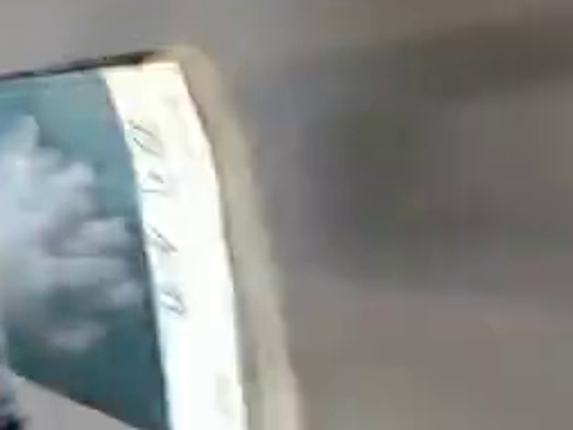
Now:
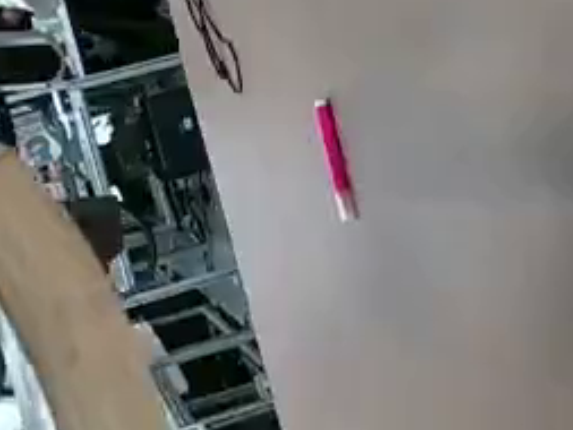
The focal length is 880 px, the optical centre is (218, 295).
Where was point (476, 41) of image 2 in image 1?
[272, 32]
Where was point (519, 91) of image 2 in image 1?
[314, 71]
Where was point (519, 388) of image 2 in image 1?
[311, 314]
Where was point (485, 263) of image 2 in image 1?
[278, 215]
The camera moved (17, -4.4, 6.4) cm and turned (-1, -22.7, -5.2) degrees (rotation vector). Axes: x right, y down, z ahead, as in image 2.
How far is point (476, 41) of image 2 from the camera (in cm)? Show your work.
In image 1: (272, 32)
Lens distortion: small
Corrected for the turn = (272, 32) rotated by (1, 22.7, 5.2) degrees = (681, 7)
Parallax in x = 681 - 476 = 205 px
Pixels from centre = 681 - 218 = 463 px
Depth = (focal length * move right - pixels from centre * move ahead) / parallax = (880 * 17 - 463 * 6.4) / 205 = (14960 - 2963.2) / 205 = 11996.8 / 205 = 58.5 cm
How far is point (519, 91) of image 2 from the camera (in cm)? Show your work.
In image 1: (314, 71)
Lens distortion: small
Corrected for the turn = (314, 71) rotated by (1, 22.7, 5.2) degrees = (731, 50)
Parallax in x = 731 - 519 = 212 px
Pixels from centre = 731 - 218 = 513 px
Depth = (focal length * move right - pixels from centre * move ahead) / parallax = (880 * 17 - 513 * 6.4) / 212 = (14960 - 3283.2) / 212 = 11676.8 / 212 = 55.1 cm
